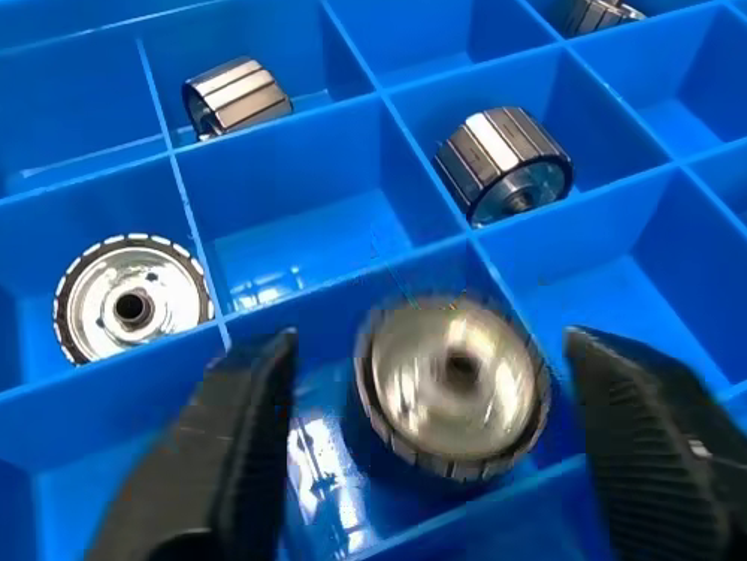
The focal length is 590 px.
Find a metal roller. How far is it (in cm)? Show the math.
Pixel: (232, 97)
Edge pixels: (188, 110), (276, 82)
Apparent size = √((276 - 188)² + (110 - 82)²) = 92 px
True size ≈ 2.6 cm
Depth = focal length · true size / apparent size = 590 · 2.6 / 92 = 16.7 cm
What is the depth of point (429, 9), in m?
0.19
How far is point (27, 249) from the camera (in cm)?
14.2
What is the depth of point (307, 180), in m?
0.16
